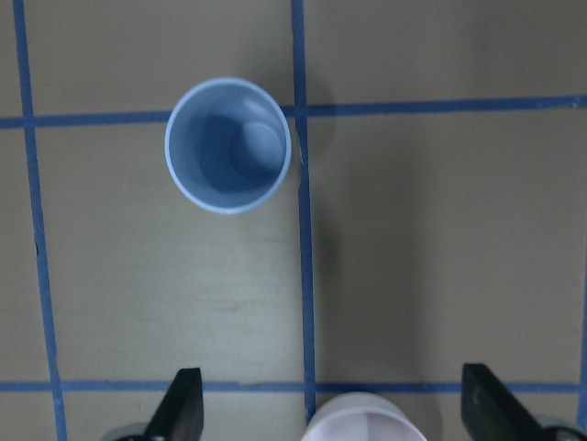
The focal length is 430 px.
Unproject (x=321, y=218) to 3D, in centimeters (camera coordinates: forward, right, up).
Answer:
(36.5, 2.2, 0.3)

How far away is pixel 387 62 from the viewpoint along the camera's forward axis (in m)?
0.346

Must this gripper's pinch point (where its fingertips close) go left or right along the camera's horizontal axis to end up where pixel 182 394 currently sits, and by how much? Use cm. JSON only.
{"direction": "left", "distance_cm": 4.6}

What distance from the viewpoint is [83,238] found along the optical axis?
38.1 centimetres

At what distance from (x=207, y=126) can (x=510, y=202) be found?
0.252m

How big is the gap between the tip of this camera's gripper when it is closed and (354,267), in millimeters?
213

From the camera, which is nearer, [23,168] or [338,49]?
[338,49]

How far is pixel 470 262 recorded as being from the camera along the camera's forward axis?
1.187 feet

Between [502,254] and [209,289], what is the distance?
0.254m

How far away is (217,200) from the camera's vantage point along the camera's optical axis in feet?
0.930

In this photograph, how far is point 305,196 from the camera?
36.4 cm

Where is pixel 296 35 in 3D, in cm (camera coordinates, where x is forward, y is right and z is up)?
(34.7, 0.1, 15.2)

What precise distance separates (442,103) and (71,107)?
314 millimetres

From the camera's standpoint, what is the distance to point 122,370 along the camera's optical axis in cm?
39.5

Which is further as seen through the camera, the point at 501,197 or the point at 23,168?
the point at 23,168

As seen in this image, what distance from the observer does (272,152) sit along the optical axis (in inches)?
14.17

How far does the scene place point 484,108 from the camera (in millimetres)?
346

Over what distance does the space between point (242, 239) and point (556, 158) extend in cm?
26.9

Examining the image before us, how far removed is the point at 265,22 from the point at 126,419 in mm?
378

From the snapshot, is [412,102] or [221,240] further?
[221,240]

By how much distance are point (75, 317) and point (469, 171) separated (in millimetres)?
372

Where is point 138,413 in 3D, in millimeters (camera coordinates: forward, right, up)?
(399, -148, -180)

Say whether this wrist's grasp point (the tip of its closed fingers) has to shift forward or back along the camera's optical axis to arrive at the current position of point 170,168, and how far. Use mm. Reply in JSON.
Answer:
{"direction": "forward", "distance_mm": 104}

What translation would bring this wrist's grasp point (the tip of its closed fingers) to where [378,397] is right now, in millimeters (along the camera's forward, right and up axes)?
(207, 59, -93)

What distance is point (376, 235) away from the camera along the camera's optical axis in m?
0.364
